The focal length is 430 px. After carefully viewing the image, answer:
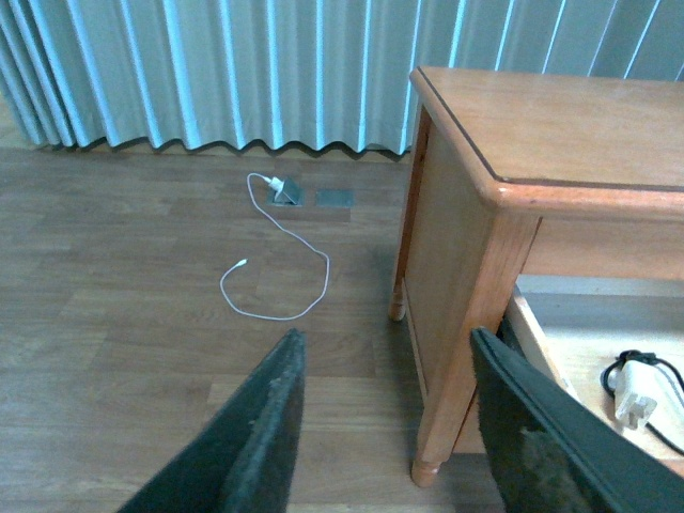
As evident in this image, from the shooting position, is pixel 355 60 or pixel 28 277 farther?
pixel 355 60

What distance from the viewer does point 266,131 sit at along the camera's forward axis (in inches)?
66.07

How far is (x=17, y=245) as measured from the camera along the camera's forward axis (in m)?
1.127

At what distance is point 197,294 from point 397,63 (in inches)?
44.08

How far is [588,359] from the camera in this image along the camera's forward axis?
450 millimetres

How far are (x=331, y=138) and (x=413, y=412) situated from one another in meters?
1.251

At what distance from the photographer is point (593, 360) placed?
0.450 m

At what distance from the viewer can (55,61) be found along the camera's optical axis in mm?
1428

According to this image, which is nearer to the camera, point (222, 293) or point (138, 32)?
point (222, 293)

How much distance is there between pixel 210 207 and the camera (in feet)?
4.392

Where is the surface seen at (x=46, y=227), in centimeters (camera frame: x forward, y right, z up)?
(120.7, -84.4, 10.3)

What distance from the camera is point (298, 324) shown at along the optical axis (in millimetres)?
928

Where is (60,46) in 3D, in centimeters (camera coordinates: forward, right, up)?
(142.4, -94.9, 73.1)

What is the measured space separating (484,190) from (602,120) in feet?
0.858

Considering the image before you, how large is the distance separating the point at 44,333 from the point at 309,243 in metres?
0.652

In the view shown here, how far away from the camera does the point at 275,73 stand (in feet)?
5.001

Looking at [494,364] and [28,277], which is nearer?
[494,364]
